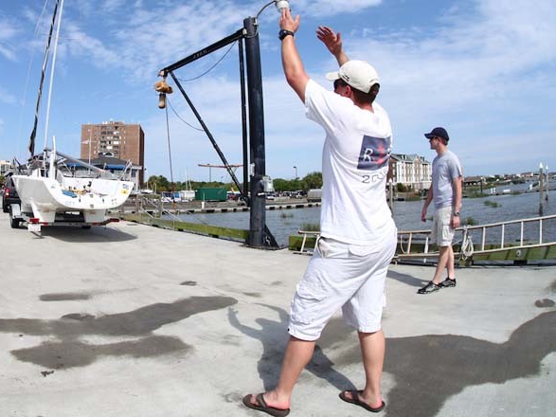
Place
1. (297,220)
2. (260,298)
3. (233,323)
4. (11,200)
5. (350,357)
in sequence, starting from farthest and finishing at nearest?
(297,220) → (11,200) → (260,298) → (233,323) → (350,357)

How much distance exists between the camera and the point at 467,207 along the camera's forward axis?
49.0 meters

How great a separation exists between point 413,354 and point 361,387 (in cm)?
68

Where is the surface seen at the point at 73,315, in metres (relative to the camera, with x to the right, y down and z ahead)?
(-1.95, 1.01, 4.09)

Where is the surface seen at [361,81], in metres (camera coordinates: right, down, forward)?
(0.46, -0.70, 2.37)

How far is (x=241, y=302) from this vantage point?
15.7 ft

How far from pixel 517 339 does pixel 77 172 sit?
10815 mm

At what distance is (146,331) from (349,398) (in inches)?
76.9

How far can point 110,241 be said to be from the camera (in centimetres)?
985

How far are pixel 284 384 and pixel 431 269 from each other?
4778 mm

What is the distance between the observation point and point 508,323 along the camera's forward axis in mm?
3884

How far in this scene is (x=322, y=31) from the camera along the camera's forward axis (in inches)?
113

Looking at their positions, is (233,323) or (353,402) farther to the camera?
(233,323)

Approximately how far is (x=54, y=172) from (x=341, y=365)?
958cm

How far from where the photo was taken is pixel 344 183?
93.5 inches

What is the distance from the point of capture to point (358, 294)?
2526 mm

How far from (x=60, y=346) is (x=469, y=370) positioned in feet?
9.73

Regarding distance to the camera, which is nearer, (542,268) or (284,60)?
(284,60)

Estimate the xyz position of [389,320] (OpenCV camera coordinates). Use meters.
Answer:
(1.05, 1.05, 4.07)

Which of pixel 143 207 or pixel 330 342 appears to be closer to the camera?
pixel 330 342

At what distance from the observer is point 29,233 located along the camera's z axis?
34.8ft

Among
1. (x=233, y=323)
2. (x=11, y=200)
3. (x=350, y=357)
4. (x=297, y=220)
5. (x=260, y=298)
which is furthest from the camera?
(x=297, y=220)

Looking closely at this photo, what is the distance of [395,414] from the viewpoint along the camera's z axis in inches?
95.9
